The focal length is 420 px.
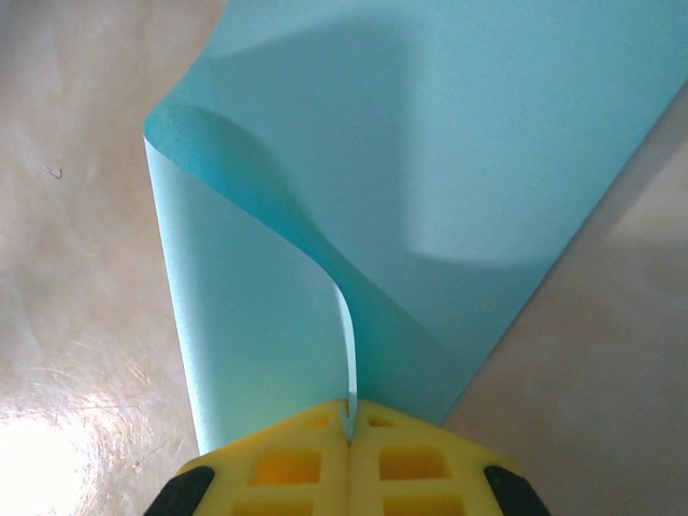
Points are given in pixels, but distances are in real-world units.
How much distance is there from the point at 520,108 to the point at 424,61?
0.022 m

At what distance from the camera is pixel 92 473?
0.130m

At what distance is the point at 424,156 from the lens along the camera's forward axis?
0.087 m

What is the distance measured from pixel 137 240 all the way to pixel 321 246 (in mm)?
60

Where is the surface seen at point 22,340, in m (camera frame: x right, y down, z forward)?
(-0.110, 0.027, 0.143)

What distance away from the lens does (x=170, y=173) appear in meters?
0.110

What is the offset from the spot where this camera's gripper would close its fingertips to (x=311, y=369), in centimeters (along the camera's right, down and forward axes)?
(-0.8, -1.1, 0.1)

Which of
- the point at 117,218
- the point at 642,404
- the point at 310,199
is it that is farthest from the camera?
the point at 117,218

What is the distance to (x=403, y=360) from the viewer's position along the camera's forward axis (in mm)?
89

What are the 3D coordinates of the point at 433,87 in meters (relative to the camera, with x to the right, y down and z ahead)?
(0.018, -0.036, 0.086)

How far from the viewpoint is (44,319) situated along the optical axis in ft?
0.453

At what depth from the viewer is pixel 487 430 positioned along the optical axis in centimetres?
8.4

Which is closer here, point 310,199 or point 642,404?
point 642,404

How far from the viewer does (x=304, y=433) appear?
0.245ft

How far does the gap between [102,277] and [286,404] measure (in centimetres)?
7.2

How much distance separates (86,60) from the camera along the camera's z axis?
0.418 feet

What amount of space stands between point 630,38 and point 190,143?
0.314ft

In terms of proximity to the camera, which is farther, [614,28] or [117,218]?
[117,218]

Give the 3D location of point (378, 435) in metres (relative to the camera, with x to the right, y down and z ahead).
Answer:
(0.006, 0.030, 0.074)

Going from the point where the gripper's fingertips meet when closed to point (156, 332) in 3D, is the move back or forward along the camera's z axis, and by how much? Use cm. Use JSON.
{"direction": "forward", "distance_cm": 2.5}

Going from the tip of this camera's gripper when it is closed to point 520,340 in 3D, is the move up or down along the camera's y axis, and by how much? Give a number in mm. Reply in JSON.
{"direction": "up", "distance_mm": 20}

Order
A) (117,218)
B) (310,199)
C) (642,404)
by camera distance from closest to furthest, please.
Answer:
(642,404) < (310,199) < (117,218)

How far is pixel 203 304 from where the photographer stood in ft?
0.346

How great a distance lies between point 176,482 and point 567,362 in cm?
6.9

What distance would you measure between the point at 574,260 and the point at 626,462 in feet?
0.122

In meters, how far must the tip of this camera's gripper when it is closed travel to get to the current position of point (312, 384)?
0.011

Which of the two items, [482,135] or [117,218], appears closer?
[482,135]
